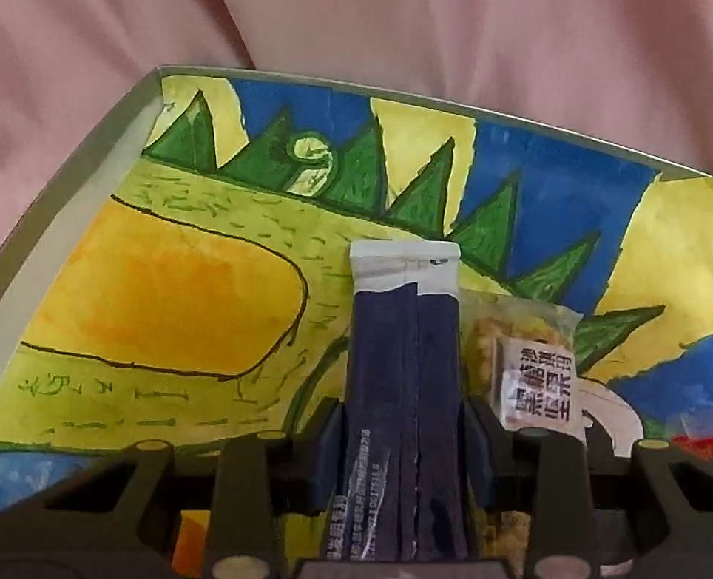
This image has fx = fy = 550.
From the lens, the shallow box at pixel (x=29, y=246) is about 0.209 metres away.
From the lens, the dark purple stick sachet at pixel (x=403, y=357) is about 0.153 metres away.
From the lens, the white label at pixel (x=529, y=364) is about 0.176 metres away.
From the lens, the surface at (x=241, y=512) is about 0.072 metres away.
From the lens, the surface at (x=466, y=140) is about 0.264 metres away.
From the lens, the surface at (x=163, y=3) is about 0.249 metres away.
